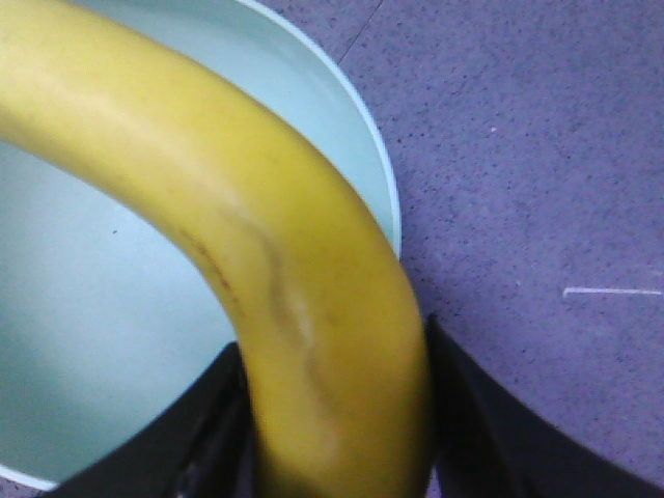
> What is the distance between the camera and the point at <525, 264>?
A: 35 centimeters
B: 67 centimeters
A: 35 centimeters
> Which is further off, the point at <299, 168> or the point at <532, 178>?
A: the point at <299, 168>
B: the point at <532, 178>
B: the point at <532, 178>
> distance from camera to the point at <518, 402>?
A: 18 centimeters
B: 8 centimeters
B: 8 centimeters
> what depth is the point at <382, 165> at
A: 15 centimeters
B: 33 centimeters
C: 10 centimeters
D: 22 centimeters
D: 22 centimeters
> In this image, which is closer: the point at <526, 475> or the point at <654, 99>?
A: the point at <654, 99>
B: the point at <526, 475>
B: the point at <526, 475>
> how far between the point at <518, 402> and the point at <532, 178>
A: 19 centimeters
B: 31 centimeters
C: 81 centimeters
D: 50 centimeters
B: 31 centimeters
